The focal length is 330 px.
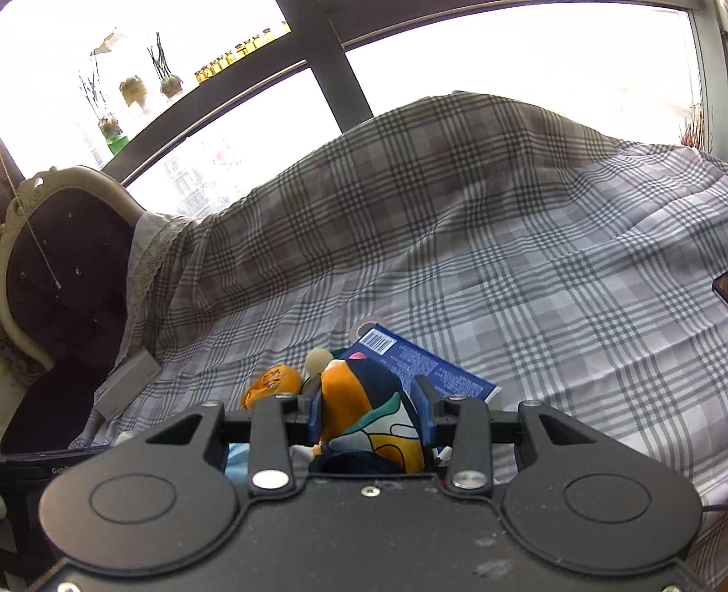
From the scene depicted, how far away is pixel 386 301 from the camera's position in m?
0.48

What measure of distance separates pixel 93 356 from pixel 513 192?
0.96m

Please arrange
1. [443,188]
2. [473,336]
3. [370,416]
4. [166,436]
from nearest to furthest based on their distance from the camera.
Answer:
1. [166,436]
2. [370,416]
3. [473,336]
4. [443,188]

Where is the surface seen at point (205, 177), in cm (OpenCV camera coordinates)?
(-40.0, -29.3, 71.0)

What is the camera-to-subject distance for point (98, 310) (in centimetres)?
61.4

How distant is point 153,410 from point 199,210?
1.547 feet

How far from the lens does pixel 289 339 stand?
1.679 feet

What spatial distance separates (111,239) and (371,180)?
59.1 centimetres

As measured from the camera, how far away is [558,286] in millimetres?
365

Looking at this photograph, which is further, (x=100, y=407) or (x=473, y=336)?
(x=100, y=407)

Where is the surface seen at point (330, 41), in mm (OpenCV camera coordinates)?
(-75, -460, 475)

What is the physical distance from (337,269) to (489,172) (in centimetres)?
30.5

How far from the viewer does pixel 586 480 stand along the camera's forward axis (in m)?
0.05

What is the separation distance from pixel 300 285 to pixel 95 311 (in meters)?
0.53

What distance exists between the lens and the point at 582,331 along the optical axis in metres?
0.31

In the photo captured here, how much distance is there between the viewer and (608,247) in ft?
1.15

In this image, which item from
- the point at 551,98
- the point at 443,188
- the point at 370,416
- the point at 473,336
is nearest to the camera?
the point at 370,416

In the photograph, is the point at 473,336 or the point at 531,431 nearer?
the point at 531,431

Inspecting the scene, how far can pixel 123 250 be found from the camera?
1.983ft

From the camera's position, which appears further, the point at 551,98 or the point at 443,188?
the point at 551,98

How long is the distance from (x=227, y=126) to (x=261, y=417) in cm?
79.7

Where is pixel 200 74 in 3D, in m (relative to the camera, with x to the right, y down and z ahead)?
(-0.383, -0.501, 0.565)

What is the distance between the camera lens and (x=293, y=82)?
24.78 inches
